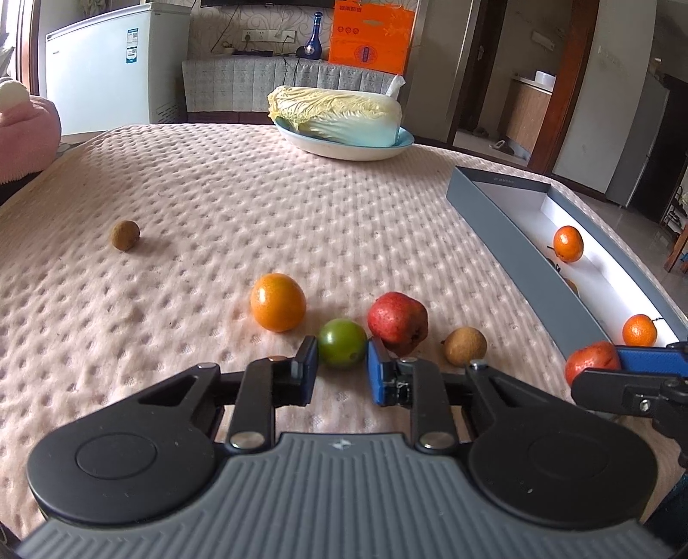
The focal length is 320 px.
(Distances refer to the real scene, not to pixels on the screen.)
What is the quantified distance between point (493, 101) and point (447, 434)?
151.60 inches

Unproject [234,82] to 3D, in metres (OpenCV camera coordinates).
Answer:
(-0.601, -1.034, 1.482)

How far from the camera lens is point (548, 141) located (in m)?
2.146

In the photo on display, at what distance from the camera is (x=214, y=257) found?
0.225 metres

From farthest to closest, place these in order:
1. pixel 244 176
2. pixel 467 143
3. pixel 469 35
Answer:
1. pixel 467 143
2. pixel 469 35
3. pixel 244 176

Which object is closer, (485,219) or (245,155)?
(485,219)

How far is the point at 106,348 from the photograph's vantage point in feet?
0.481

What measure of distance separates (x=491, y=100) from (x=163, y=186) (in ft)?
12.135

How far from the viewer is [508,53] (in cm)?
256.0

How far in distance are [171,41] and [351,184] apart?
1.848 meters

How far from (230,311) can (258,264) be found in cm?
4.8

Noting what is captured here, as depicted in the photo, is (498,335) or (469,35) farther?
(469,35)

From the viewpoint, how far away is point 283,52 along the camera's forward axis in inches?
67.66

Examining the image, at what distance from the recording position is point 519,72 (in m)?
2.675

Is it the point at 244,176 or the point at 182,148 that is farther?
the point at 182,148

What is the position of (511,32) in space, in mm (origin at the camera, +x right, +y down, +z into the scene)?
(1823, -2554, 2381)

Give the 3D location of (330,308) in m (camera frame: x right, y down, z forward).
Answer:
(-0.008, 0.025, 0.204)

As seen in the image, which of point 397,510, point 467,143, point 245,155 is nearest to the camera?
point 397,510

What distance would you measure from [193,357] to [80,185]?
303 mm

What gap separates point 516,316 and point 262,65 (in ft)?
5.745

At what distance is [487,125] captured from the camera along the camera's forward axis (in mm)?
3134

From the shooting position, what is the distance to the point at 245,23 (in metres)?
1.562

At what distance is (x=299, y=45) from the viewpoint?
5.558ft
